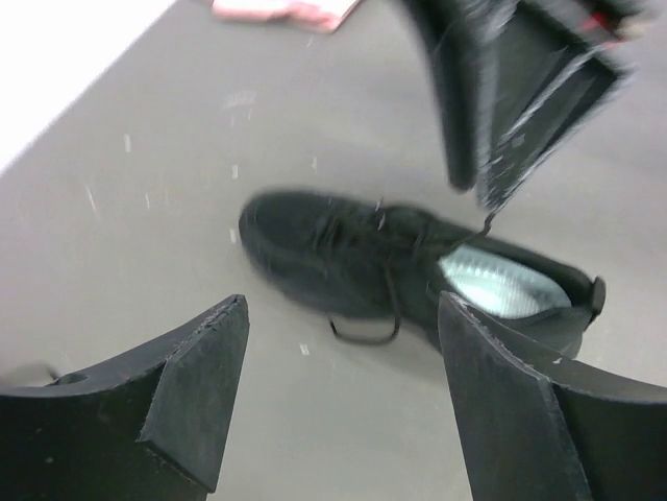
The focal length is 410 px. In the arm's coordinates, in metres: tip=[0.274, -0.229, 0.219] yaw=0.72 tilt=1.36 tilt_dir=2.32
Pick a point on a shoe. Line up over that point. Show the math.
Shoe: pixel (348, 258)
Going straight down, the gripper lands at: (373, 391)
Gap right in the picture ≈ -0.009 m
Gap up in the picture ≈ 0.075 m
Picture right, in the arm's axes = (cos(yaw), sin(yaw)) = (cos(0.72), sin(0.72)) = (0.752, 0.659)
Picture up, in the arm's axes = (-sin(yaw), cos(yaw)) = (-0.659, 0.752)
Move = gap right × picture right + gap up × picture up = -0.009 × (0.752, 0.659) + 0.075 × (-0.659, 0.752) = (-0.056, 0.050) m
New position = tip + move = (0.274, -0.229) + (-0.056, 0.050) = (0.218, -0.179) m
Distance to move = √((-0.056)² + 0.050²) = 0.075 m
Lined up before moving (within 0.02 m)? 0.075 ≥ 0.02, so no
